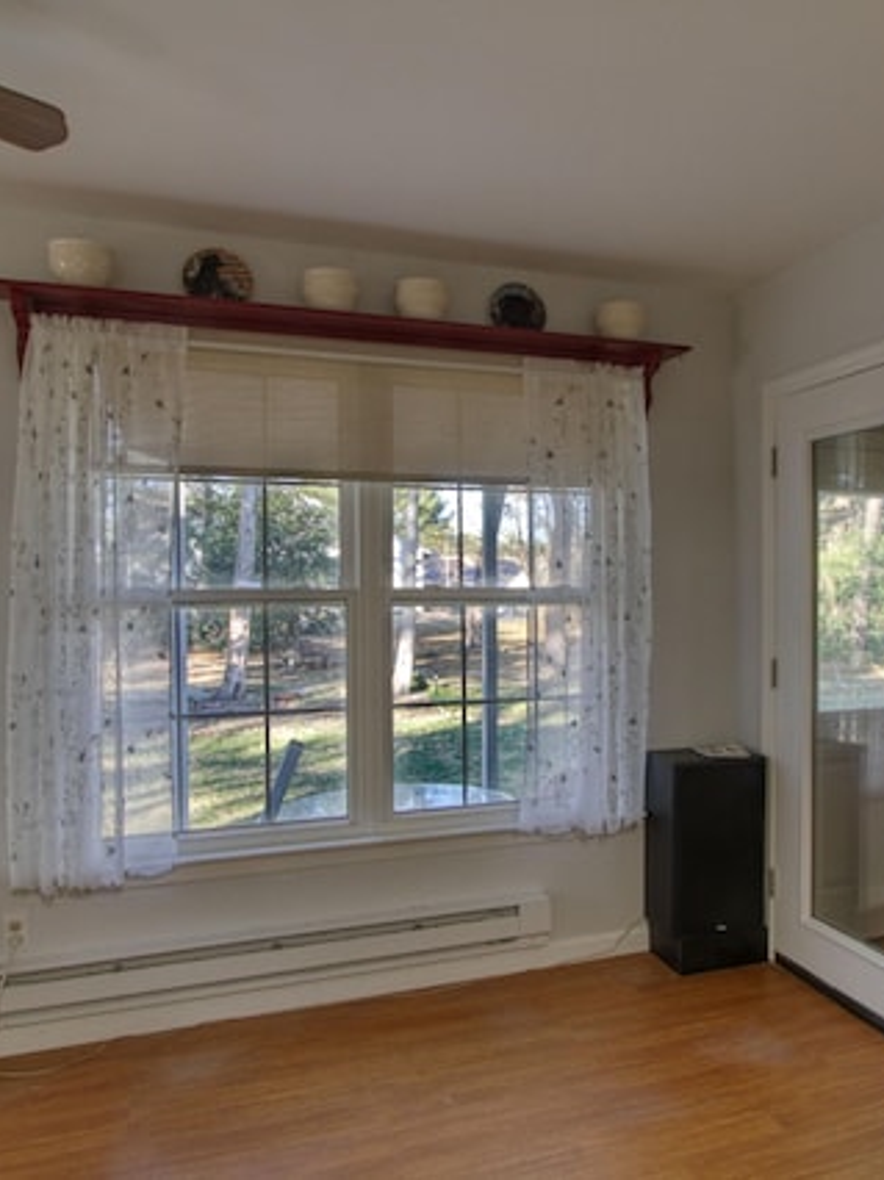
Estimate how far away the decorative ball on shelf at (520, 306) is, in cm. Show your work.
Opposite edges: (488, 309), (547, 309)
Actual size ≈ 20.6 cm
Apparent size = 547 - 488 = 59 px
Focal length ≈ 860 px
Distance from the camera = focal length · actual size / apparent size = 860 · 20.6 / 59 = 300.3 cm
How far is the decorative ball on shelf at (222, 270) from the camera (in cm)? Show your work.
Opposite edges: (180, 275), (253, 275)
Actual size ≈ 22.7 cm
Apparent size = 253 - 180 = 73 px
Distance from the camera = focal length · actual size / apparent size = 860 · 22.7 / 73 = 267.4 cm
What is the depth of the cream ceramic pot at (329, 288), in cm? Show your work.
Opposite edges: (301, 288), (358, 288)
Actual size ≈ 18.4 cm
Apparent size = 358 - 301 = 57 px
Distance from the camera = focal length · actual size / apparent size = 860 · 18.4 / 57 = 277.6 cm
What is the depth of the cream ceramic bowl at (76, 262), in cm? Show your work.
Opposite edges: (47, 262), (114, 262)
Actual size ≈ 19.7 cm
Apparent size = 114 - 47 = 67 px
Distance from the camera = focal length · actual size / apparent size = 860 · 19.7 / 67 = 252.9 cm
